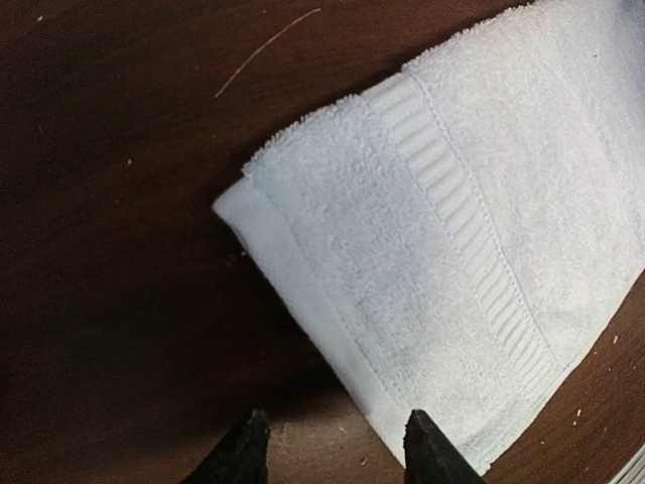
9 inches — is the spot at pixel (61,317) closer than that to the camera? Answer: yes
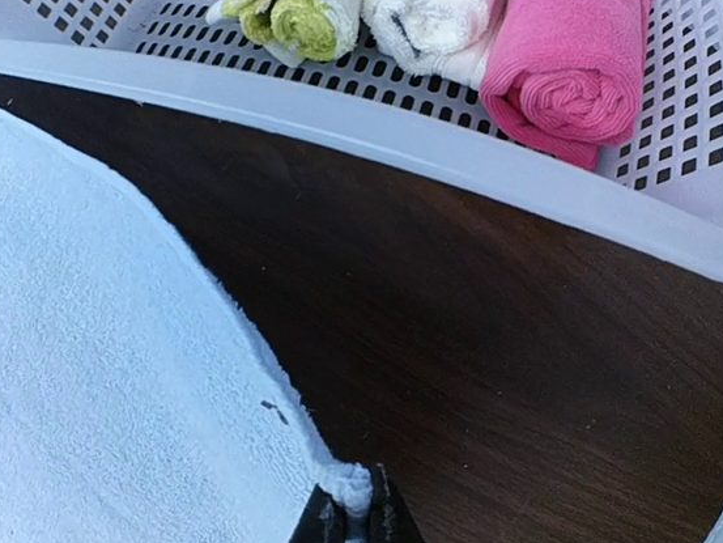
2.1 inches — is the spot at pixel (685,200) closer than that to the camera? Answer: no
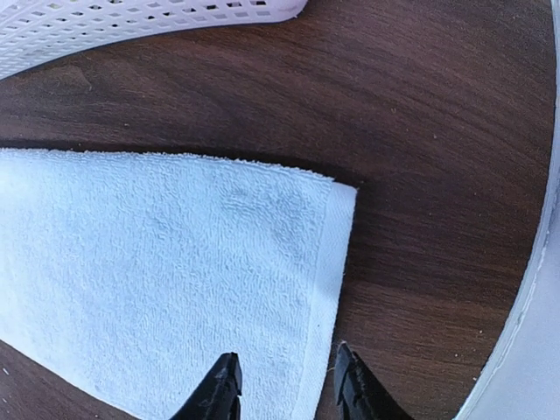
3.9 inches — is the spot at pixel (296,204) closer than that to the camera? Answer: no
